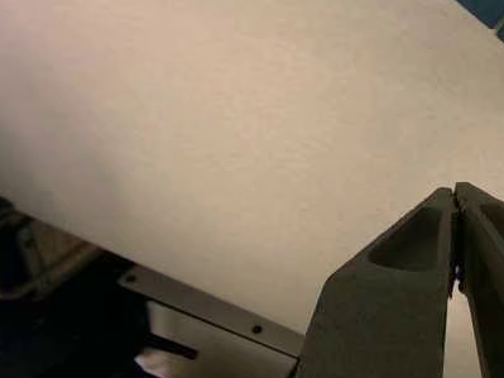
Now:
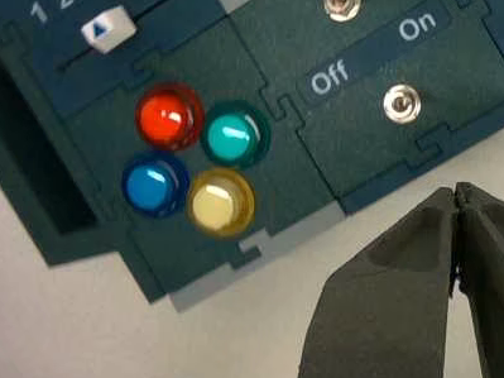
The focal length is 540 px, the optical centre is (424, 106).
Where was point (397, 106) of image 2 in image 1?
out of view
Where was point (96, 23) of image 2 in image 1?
out of view
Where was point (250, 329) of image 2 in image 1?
[414, 174]
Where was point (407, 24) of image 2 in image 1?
out of view
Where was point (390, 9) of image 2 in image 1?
out of view
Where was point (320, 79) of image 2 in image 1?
out of view
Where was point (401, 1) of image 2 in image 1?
out of view
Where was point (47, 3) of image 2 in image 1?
out of view
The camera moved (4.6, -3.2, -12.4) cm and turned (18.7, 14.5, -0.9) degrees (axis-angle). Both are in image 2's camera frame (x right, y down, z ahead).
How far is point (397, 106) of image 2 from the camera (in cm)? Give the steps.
In image 1: out of view, so can't triangulate
Depth: about 24.8 cm
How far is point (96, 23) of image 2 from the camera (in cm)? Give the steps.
In image 1: out of view, so can't triangulate
Depth: about 24.4 cm
